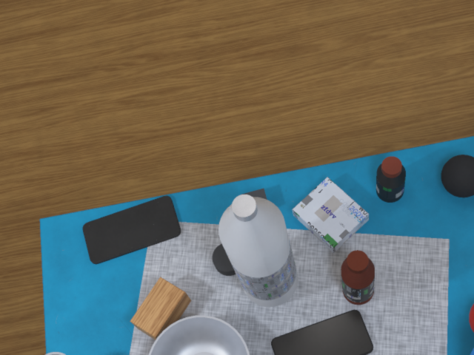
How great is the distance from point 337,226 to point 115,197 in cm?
109.7

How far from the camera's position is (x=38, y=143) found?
2.377 meters

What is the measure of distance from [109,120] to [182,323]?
1224 mm

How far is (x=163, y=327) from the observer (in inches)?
49.01

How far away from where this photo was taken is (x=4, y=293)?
2204 mm

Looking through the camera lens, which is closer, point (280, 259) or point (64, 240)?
point (280, 259)

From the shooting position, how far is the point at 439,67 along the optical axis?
7.534ft

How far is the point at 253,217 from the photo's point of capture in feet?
3.352

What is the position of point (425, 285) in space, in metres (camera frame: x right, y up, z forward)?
(0.285, -0.164, 1.260)

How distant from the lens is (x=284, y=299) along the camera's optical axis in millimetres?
1268

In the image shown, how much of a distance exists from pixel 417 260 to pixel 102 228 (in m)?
0.507

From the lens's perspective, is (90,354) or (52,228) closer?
(90,354)

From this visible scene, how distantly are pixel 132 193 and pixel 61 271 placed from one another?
0.925m

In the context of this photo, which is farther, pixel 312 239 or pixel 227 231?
pixel 312 239

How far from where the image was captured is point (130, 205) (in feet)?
4.536

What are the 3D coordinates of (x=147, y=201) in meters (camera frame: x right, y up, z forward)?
(-0.149, -0.040, 1.382)

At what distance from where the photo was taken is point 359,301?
1.243 meters
